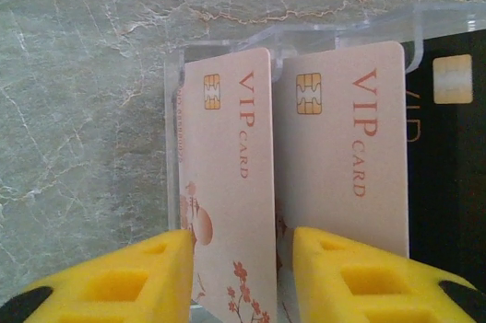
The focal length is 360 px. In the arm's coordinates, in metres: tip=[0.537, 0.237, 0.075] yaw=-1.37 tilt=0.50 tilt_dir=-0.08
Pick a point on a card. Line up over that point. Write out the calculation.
Card: at (225, 155)
Where the gripper would land: (241, 241)
Error right in the picture ≈ -0.003 m
Error up in the picture ≈ 0.022 m
Picture right, in the arm's axes = (cos(yaw), sin(yaw)) = (cos(-1.37), sin(-1.37)) = (0.199, -0.980)
Picture up, in the arm's axes = (-sin(yaw), cos(yaw)) = (0.980, 0.199)
Move = error right × picture right + error up × picture up = -0.003 × (0.199, -0.980) + 0.022 × (0.980, 0.199) = (0.021, 0.007) m
Goal = tip + move = (0.537, 0.237) + (0.021, 0.007) = (0.558, 0.244) m
Distance to move = √(0.021² + 0.007²) = 0.022 m
Lined up to begin with (within 0.02 m)? 0.022 ≥ 0.02, so no
